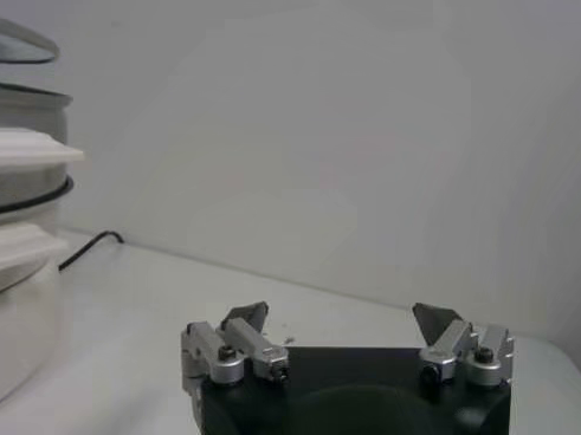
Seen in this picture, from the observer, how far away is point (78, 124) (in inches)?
24.84

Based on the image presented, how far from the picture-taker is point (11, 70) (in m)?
0.65

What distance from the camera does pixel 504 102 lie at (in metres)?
0.45

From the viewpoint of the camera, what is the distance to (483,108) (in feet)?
1.51

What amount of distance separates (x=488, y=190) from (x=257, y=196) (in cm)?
31.4

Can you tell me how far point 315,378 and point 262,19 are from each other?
49.9cm

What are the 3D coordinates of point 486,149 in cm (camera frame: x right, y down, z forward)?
(24.8, -8.6, 46.9)

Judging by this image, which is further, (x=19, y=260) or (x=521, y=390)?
(x=521, y=390)

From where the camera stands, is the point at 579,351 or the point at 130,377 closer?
the point at 130,377

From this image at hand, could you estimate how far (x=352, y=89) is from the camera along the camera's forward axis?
1.645 ft

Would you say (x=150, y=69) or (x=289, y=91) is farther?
(x=150, y=69)

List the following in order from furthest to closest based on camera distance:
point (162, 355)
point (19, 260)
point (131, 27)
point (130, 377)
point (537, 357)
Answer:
point (131, 27), point (537, 357), point (162, 355), point (130, 377), point (19, 260)

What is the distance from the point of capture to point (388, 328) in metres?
0.48

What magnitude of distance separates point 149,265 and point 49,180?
0.30 metres

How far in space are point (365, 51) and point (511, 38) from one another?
0.574ft

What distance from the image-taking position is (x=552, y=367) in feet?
1.43

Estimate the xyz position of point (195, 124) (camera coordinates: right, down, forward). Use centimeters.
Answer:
(-13.6, -13.4, 57.4)

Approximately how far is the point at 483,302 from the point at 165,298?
0.42 meters

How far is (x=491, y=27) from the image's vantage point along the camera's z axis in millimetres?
442

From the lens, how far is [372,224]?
1.730 ft

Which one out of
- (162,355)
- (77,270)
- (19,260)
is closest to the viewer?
(19,260)

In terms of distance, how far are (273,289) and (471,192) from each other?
29.7cm

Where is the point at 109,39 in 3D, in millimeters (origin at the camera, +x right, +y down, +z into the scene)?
(-264, -261, 591)
